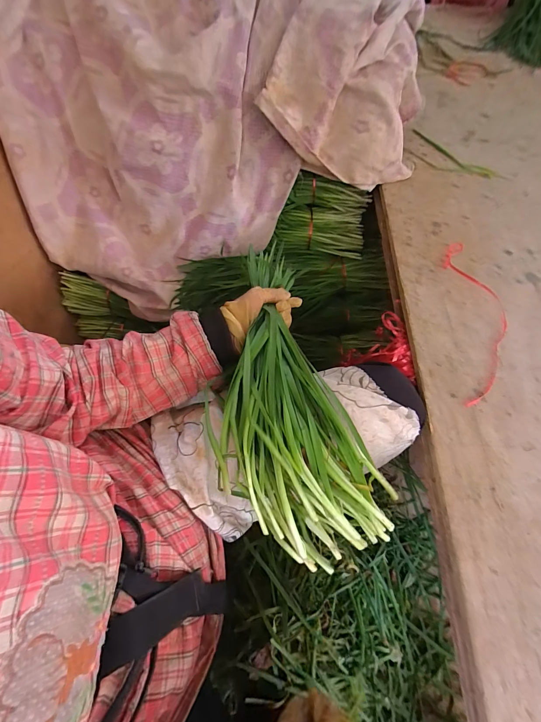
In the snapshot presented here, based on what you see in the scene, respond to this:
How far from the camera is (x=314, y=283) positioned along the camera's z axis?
26.09 inches

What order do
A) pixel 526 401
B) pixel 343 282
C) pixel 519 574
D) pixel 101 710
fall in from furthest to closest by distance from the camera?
pixel 343 282 > pixel 526 401 > pixel 519 574 > pixel 101 710

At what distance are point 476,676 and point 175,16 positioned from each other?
2.993 feet

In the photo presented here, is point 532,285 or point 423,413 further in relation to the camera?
point 532,285

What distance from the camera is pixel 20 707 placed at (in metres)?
0.156

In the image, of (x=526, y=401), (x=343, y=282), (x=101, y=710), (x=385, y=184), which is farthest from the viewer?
(x=343, y=282)

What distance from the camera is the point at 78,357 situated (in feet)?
1.003

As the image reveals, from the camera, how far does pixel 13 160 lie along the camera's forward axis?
510 millimetres

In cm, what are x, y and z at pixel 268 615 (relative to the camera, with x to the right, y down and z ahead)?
(-0.3, 35.7, 42.0)

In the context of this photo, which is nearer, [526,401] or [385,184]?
[526,401]

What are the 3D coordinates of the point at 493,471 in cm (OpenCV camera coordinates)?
(24.2, 12.0, 32.5)

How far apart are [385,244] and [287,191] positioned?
0.206 metres

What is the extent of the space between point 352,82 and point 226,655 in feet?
2.921

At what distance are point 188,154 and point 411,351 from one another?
47.9 centimetres

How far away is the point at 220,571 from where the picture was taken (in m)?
0.343

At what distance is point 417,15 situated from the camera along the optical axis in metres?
0.547

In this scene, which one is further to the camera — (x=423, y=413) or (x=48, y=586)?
(x=423, y=413)

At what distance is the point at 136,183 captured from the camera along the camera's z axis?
53.9cm

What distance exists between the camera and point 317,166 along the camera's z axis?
519 mm

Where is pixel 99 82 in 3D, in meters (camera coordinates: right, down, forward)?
(-0.283, -0.460, 0.494)

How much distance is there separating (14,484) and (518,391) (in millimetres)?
496

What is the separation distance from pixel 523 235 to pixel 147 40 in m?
0.664

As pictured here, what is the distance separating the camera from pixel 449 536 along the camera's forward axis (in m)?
0.299
